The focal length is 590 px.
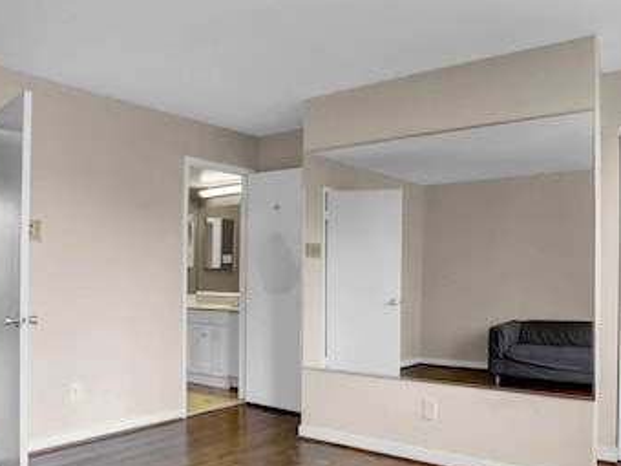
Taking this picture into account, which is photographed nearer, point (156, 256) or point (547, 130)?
point (547, 130)

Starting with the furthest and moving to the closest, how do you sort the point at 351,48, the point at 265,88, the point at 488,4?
the point at 265,88, the point at 351,48, the point at 488,4

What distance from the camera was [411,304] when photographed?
3.98 meters

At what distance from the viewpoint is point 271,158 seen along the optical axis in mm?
5399

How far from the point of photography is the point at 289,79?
3970 millimetres

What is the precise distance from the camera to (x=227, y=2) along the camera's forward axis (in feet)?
9.59

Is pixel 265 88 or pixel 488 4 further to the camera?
pixel 265 88

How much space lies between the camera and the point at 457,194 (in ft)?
12.7

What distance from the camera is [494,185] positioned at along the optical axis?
12.2ft

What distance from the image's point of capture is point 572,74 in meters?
3.22

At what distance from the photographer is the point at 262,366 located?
508 cm

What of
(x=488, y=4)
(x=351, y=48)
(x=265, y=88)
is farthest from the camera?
(x=265, y=88)

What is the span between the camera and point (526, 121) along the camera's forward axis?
11.0ft

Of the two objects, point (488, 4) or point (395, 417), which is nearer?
point (488, 4)

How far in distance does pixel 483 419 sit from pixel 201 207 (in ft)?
14.1

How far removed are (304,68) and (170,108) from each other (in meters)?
1.37

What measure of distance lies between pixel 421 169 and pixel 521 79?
0.85 metres

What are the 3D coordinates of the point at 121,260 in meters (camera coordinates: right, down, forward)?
(-1.39, 0.21, 4.36)

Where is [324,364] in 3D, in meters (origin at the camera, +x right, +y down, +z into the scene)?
(0.10, 0.98, 4.26)

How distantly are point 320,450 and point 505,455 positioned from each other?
3.93 ft

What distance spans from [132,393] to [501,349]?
8.81 ft

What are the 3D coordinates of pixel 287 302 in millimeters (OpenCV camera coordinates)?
(-189, 593, 4911)

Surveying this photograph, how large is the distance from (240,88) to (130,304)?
1.77m
